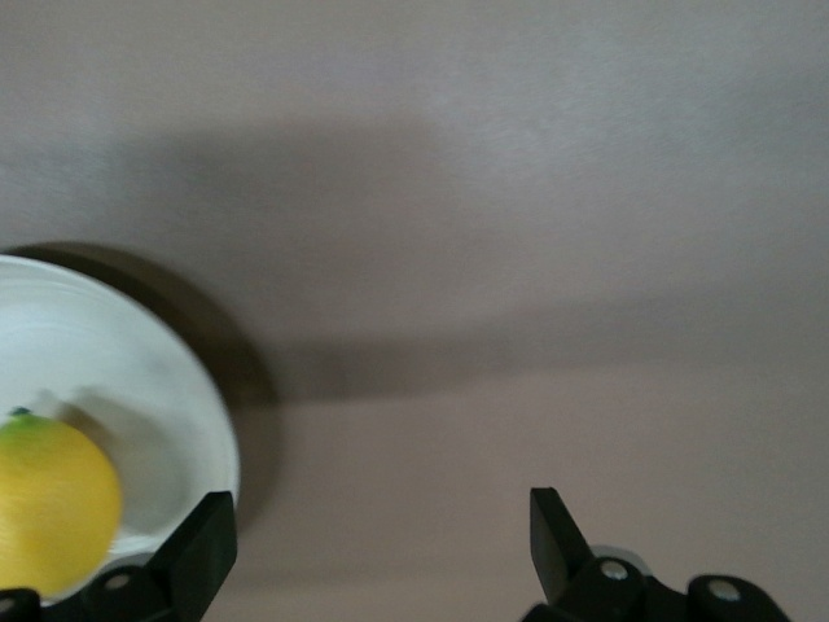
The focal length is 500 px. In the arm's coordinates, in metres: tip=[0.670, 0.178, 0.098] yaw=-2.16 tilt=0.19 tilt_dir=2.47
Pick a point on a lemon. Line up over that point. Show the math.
Lemon: pixel (53, 500)
Spot straight below the gripper: (398, 365)
Error right in the picture ≈ -0.147 m
Error up in the picture ≈ -0.034 m
Picture right, in the arm's axes = (cos(yaw), sin(yaw)) = (cos(-2.16), sin(-2.16)) = (-0.556, -0.831)
Picture up, in the arm's axes = (-sin(yaw), cos(yaw)) = (0.831, -0.556)
Move = error right × picture right + error up × picture up = -0.147 × (-0.556, -0.831) + (-0.034) × (0.831, -0.556) = (0.053, 0.141) m
Target = tip + move = (0.670, 0.178) + (0.053, 0.141) = (0.723, 0.319) m
Length of the move = √(0.053² + 0.141²) = 0.151 m
Lined up before moving (within 0.02 m)? 0.151 ≥ 0.02, so no
